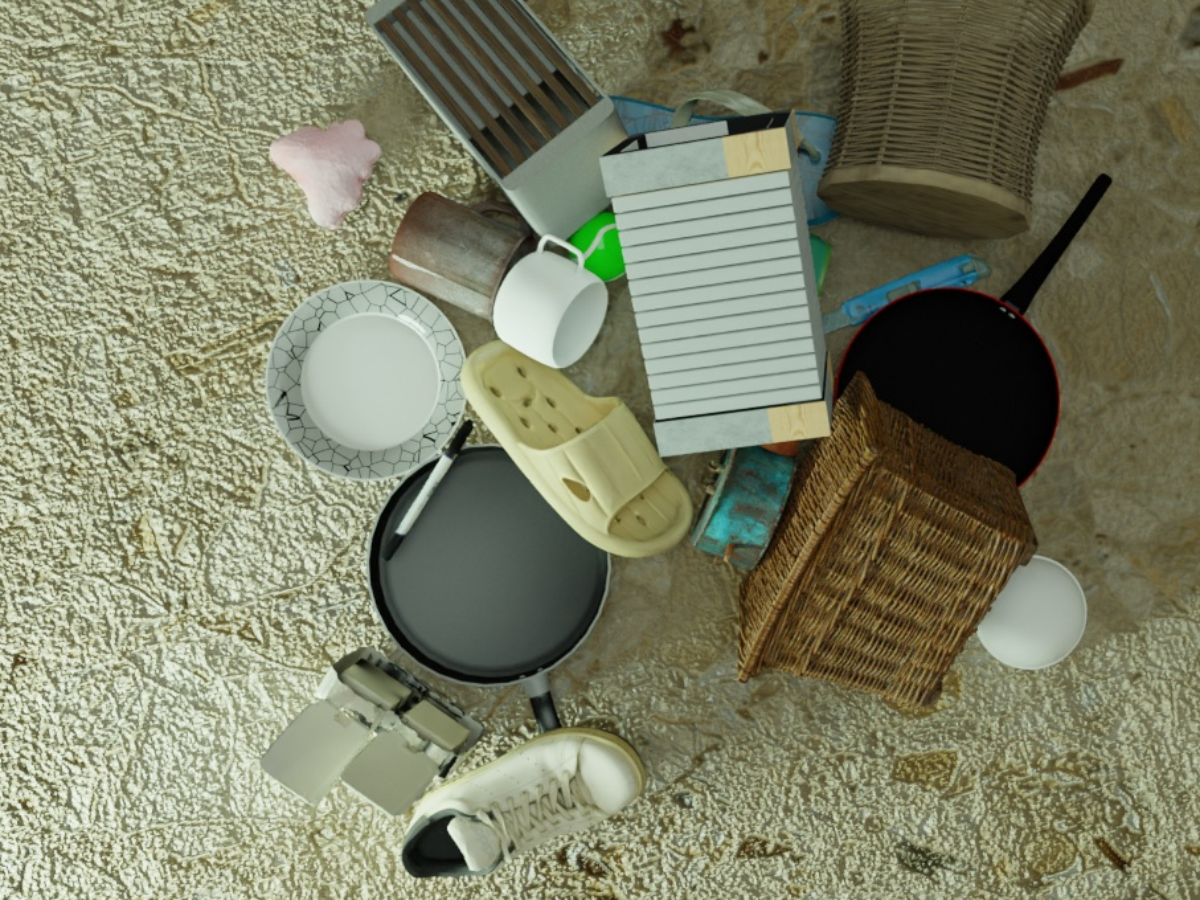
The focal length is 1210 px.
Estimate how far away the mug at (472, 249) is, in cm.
112.4
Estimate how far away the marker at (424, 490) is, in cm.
112.0
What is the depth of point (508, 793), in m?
1.03
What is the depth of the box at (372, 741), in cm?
107.0
